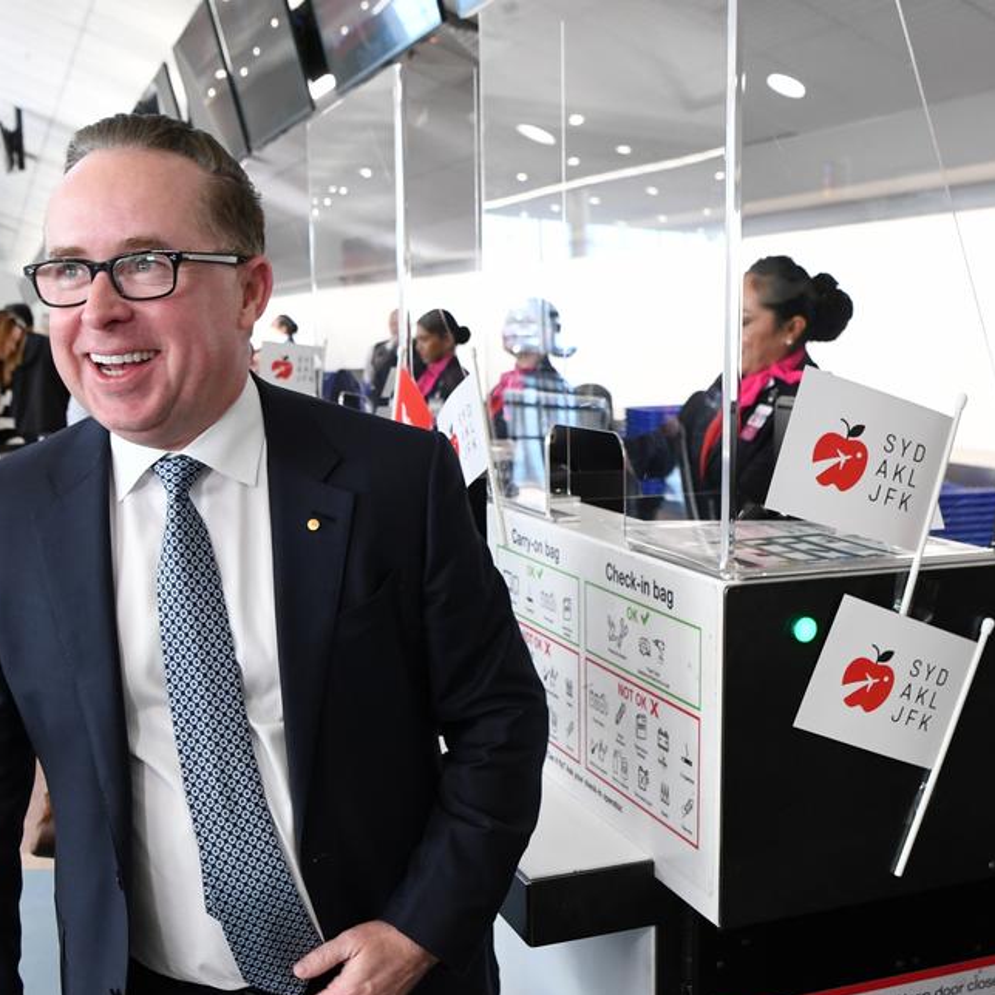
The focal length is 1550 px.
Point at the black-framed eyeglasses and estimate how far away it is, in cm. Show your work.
Location: (121, 274)
Edges: (33, 286), (251, 258)
Apparent size = √((251 - 33)² + (286 - 258)²) = 220 px
Physical size ≈ 15.0 cm
Depth = focal length × physical size / apparent size = 1550 × 15.0 / 220 = 105.7 cm
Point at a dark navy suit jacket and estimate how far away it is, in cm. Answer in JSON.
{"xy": [346, 730], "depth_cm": 111.3}
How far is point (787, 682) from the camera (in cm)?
131.2
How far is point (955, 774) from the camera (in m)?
1.368
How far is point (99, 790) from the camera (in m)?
1.112
